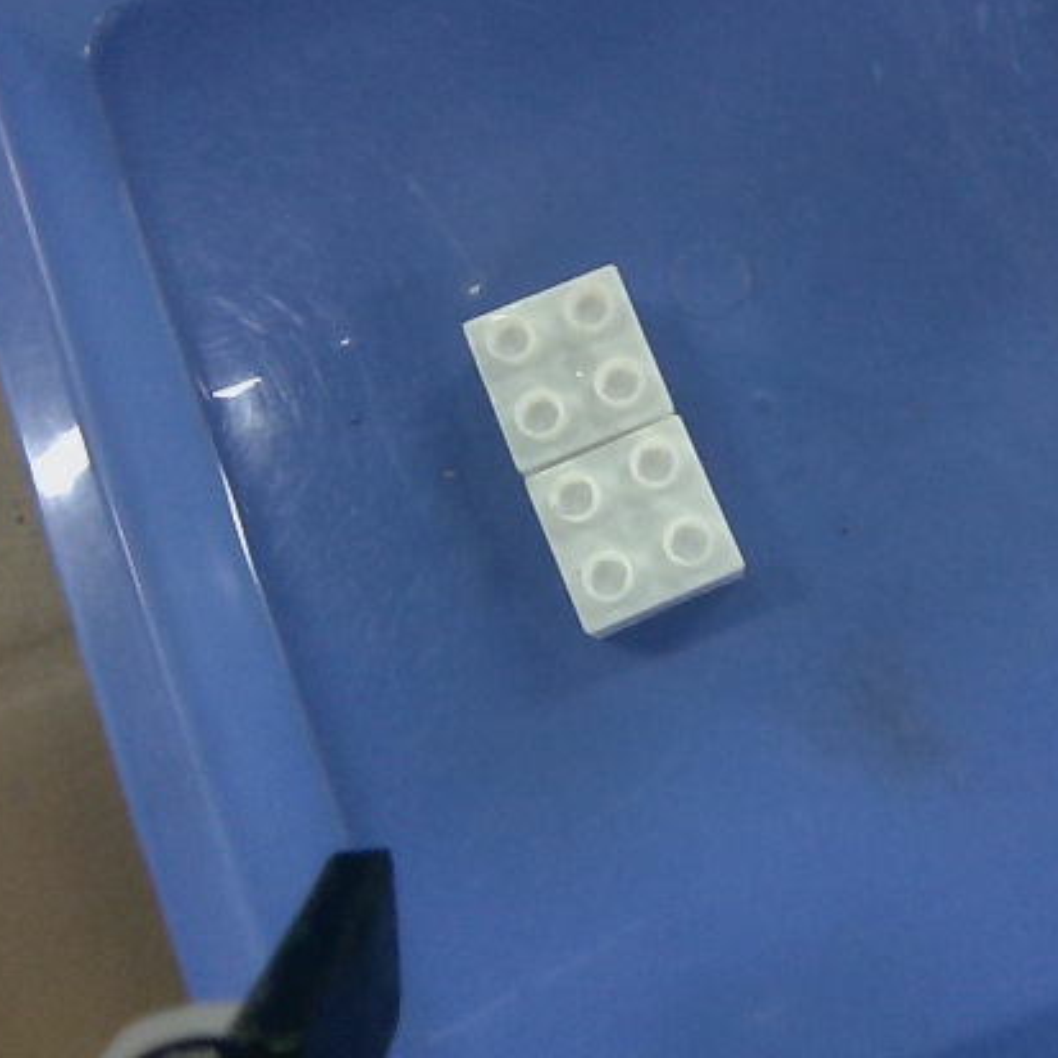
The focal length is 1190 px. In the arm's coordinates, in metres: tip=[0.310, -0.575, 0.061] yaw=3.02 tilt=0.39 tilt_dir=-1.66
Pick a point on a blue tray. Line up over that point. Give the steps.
Blue tray: at (1031, 201)
Going straight down, the gripper lands at: (733, 847)
Gap right in the image ≈ 0.067 m
Gap up in the image ≈ 0.129 m
Image right, in the arm's axes = (cos(yaw), sin(yaw)) = (cos(3.02), sin(3.02)) = (-0.993, 0.121)
Image up, in the arm's axes = (-sin(yaw), cos(yaw)) = (-0.121, -0.993)
Move = gap right × image right + gap up × image up = 0.067 × (-0.993, 0.121) + 0.129 × (-0.121, -0.993) = (-0.082, -0.120) m
Target = tip + move = (0.310, -0.575) + (-0.082, -0.120) = (0.228, -0.695) m
Length of the move = √((-0.082)² + (-0.120)²) = 0.145 m
Lined up before the move (within 0.02 m)? 0.145 ≥ 0.02, so no
